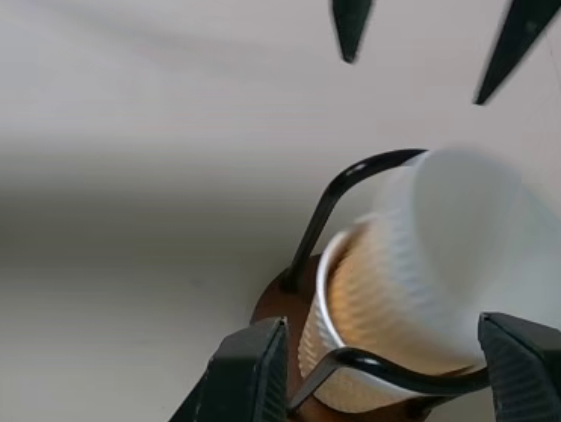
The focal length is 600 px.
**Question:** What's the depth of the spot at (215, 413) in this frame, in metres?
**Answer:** About 0.070 metres

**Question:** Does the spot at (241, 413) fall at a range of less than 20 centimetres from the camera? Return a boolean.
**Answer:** True

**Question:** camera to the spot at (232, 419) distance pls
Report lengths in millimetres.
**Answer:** About 69 millimetres

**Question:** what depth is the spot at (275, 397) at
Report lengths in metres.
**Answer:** About 0.082 metres

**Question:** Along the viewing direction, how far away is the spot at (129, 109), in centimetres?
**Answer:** About 34.8 centimetres

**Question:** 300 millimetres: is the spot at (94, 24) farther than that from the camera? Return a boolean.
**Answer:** True

